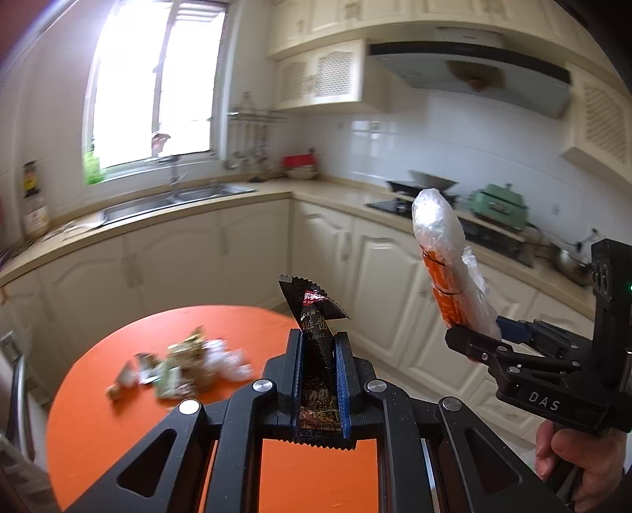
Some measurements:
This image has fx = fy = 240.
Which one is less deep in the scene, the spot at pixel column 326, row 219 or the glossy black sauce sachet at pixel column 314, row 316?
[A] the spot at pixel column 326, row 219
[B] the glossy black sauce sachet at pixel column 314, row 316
B
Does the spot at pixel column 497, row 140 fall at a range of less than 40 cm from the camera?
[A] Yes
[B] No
B
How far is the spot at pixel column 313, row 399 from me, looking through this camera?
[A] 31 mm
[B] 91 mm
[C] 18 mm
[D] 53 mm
B
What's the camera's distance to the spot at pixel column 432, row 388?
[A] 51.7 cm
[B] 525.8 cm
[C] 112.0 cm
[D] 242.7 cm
C
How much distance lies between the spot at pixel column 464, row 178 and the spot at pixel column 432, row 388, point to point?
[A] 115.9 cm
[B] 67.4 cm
A
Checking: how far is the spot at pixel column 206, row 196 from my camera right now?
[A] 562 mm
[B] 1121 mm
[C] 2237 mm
B
